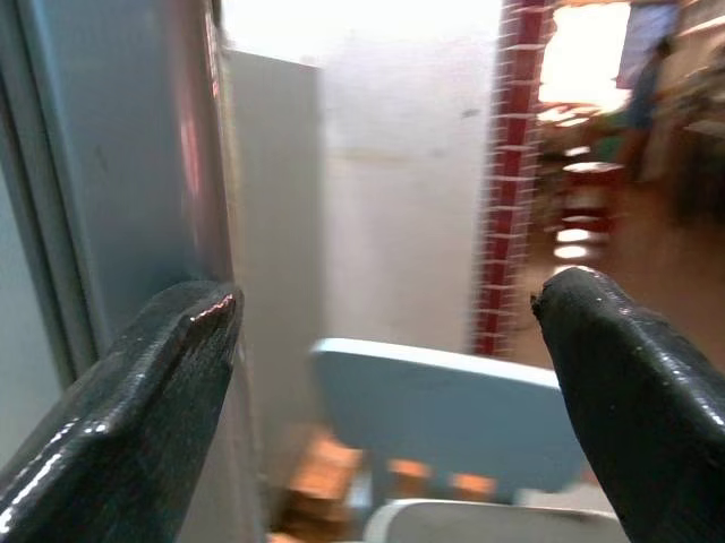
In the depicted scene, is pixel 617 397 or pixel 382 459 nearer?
pixel 617 397

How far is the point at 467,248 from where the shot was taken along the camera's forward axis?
0.881 metres

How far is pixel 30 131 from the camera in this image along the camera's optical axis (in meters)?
0.085

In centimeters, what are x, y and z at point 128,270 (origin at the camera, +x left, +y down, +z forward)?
(4.8, 0.1, 9.3)

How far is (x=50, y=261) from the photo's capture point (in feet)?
0.306

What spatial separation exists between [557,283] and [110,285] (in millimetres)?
93

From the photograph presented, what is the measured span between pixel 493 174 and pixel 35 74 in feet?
2.640

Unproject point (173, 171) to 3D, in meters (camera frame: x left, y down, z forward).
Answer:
(0.037, -0.019, 0.090)

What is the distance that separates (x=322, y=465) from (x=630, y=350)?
989 millimetres

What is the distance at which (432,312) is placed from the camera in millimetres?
942

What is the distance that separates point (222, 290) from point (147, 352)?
0.91 inches

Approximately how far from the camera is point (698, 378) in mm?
60

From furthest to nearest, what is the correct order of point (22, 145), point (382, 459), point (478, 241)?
1. point (478, 241)
2. point (382, 459)
3. point (22, 145)

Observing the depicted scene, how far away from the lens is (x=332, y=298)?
100.3 centimetres

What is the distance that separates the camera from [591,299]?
8.3 centimetres

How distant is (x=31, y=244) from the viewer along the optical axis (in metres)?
0.091

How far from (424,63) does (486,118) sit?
148mm

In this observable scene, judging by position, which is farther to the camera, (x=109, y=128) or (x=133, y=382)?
(x=109, y=128)

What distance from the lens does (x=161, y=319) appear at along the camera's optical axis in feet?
0.237

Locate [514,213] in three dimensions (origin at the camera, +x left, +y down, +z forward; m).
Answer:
(-0.271, -0.095, 0.818)

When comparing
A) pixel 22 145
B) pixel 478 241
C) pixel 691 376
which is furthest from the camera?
pixel 478 241

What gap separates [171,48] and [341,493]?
957 millimetres
